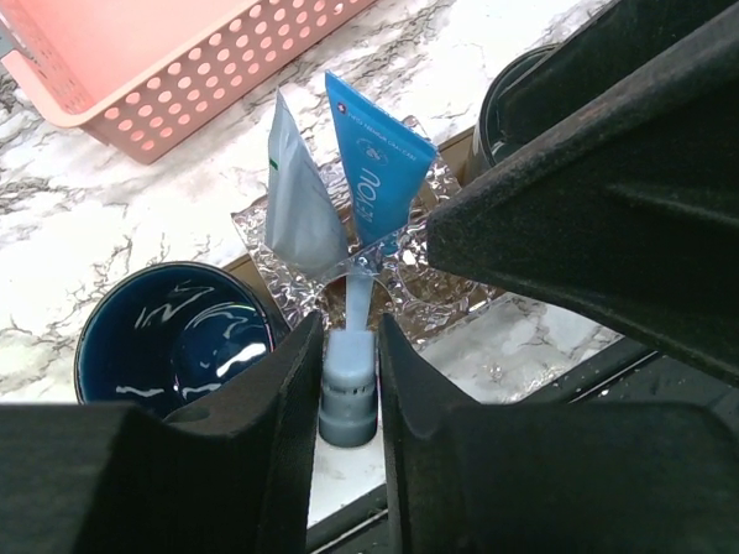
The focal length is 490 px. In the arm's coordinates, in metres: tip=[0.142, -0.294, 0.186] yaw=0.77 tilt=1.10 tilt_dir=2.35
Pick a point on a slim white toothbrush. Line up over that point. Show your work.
Slim white toothbrush: at (346, 387)
Going straight down, the gripper lands at: (350, 324)
Offset right in the picture ≈ 0.002 m
Offset up in the picture ≈ -0.018 m
Picture right, in the arm's axes = (cos(yaw), sin(yaw)) = (cos(0.77), sin(0.77)) = (0.718, 0.696)
Picture up, in the arm's axes = (-sin(yaw), cos(yaw)) = (-0.696, 0.718)
Move = offset right × picture right + offset up × picture up = 0.002 × (0.718, 0.696) + (-0.018) × (-0.696, 0.718) = (0.014, -0.012) m
New position = tip + move = (0.142, -0.294) + (0.014, -0.012) = (0.156, -0.306) m
Distance to move = √(0.014² + (-0.012)²) = 0.018 m
Lined up to begin with (within 0.02 m)? 0.018 < 0.02, so yes
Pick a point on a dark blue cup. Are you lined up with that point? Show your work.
Dark blue cup: at (177, 338)
Going straight down, the gripper lands at: (350, 324)
Offset right in the picture ≈ -0.108 m
Offset up in the picture ≈ 0.005 m (measured in the arm's xy plane; from this camera angle, the point appears below the landing spot)
Picture right, in the arm's axes = (cos(yaw), sin(yaw)) = (cos(0.77), sin(0.77)) = (0.718, 0.696)
Picture up, in the arm's axes = (-sin(yaw), cos(yaw)) = (-0.696, 0.718)
Move = offset right × picture right + offset up × picture up = -0.108 × (0.718, 0.696) + 0.005 × (-0.696, 0.718) = (-0.081, -0.072) m
New position = tip + move = (0.142, -0.294) + (-0.081, -0.072) = (0.061, -0.366) m
Distance to move = √((-0.081)² + (-0.072)²) = 0.108 m
Lined up (within 0.02 m)? 0.108 ≥ 0.02, so no
